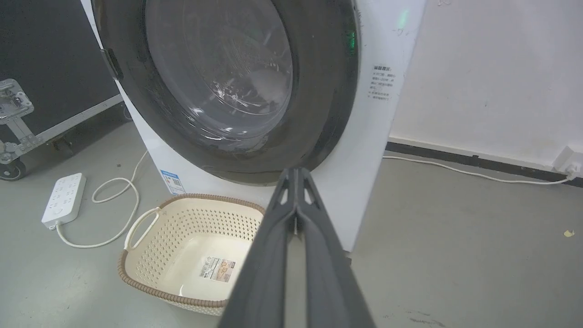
### Compute the depth of the point at (369, 124) in camera coordinates.
Options: 20.9 centimeters | 12.4 centimeters | 35.2 centimeters
35.2 centimeters

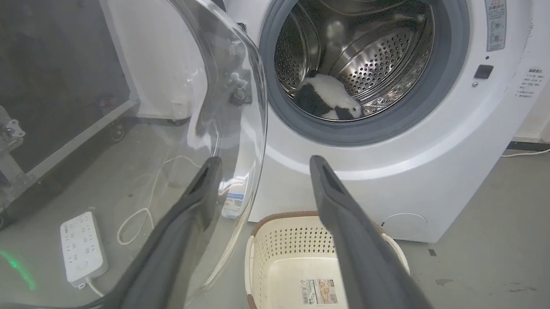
### Compute the depth of the point at (261, 246) in camera coordinates.
Options: 26.7 centimeters | 54.3 centimeters
54.3 centimeters

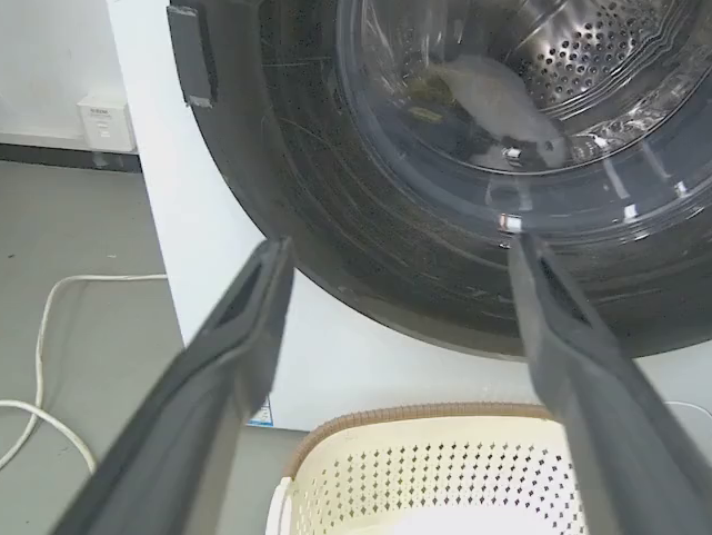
### Compute the depth of the point at (621, 307) in camera coordinates.
Options: 40.3 centimeters | 23.8 centimeters | 68.0 centimeters | 114.9 centimeters
40.3 centimeters

